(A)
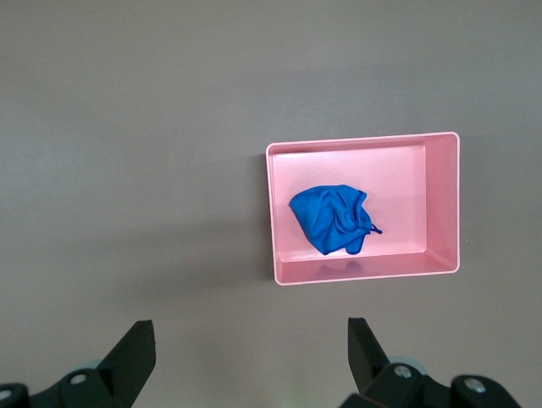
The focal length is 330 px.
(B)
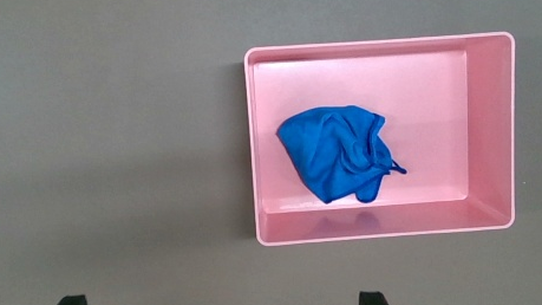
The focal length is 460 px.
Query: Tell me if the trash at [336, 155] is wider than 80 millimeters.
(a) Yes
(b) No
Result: a
